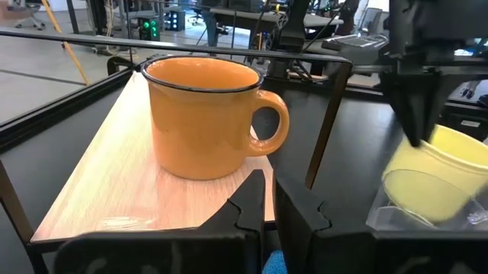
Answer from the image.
- If a wipe transition reveals the image starting from the left edge, is the gripper revealed before or after the orange mug? Answer in JSON.
- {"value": "after"}
- Would nudging the orange mug a little to the left in the camera's view make the gap between the orange mug and the gripper larger or smaller? Answer in JSON.
- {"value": "larger"}
